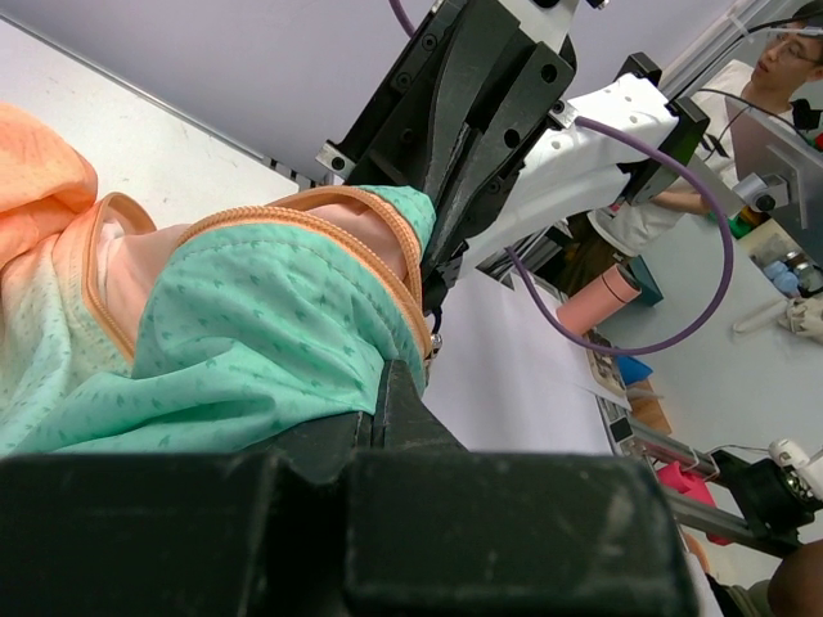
The longest visible dimension of the pink cylinder at <612, 289> is 5.6 in.
The pink cylinder at <612, 289> has a width of 2.6 in.
The distance between the lens and the teal fabric at <270, 333> is 4.3 in.
A string stretched from the pink cylinder at <612, 289> to the zipper at <247, 217> would measure 32.1 in.
From the camera's viewpoint, the farther of the zipper at <247, 217> and the pink cylinder at <612, 289> is the pink cylinder.
